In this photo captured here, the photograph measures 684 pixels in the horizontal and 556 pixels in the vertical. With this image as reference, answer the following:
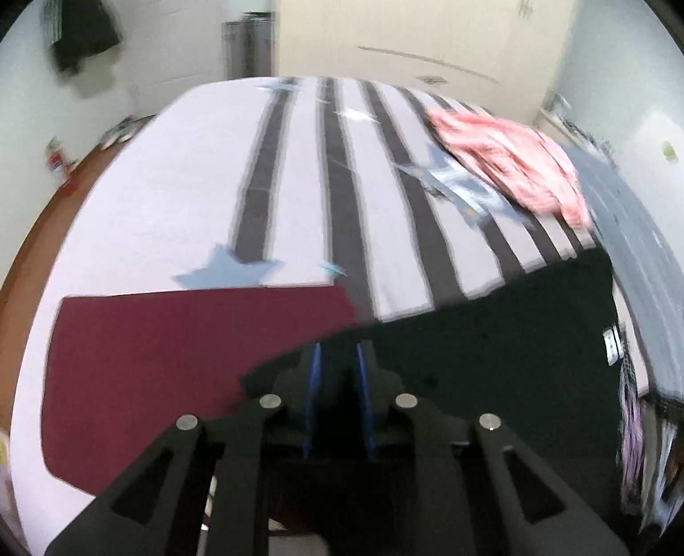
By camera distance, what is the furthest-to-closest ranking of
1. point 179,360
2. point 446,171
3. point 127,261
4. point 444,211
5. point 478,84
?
1. point 478,84
2. point 446,171
3. point 444,211
4. point 127,261
5. point 179,360

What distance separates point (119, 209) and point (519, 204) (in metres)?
0.601

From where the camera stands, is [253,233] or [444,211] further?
[444,211]

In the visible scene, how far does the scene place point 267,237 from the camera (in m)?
0.271

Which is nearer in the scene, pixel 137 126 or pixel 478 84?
pixel 478 84

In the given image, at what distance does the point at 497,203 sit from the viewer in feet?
1.178

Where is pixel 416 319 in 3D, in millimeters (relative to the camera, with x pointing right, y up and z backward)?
(57, -31, -203)

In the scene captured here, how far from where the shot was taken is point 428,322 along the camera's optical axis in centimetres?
20.2

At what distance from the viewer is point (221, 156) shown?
0.349 m

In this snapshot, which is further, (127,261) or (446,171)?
(446,171)

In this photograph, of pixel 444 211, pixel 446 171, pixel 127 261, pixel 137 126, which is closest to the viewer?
pixel 127 261

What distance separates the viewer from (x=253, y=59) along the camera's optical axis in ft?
3.330

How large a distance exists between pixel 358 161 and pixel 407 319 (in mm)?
251

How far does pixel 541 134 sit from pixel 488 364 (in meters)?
0.471

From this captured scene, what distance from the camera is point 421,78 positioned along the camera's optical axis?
42.18 inches

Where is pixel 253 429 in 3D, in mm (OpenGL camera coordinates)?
(-24, -41, -64)

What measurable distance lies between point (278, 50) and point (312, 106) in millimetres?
879

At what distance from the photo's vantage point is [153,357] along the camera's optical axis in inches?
5.97

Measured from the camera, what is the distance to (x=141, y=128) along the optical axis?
134.5 cm

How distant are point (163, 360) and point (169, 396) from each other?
2.6 centimetres

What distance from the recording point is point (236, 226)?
0.276 m

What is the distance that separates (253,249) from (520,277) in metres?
0.288

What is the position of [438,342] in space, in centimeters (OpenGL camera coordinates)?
(7.2, -4.7, -19.0)
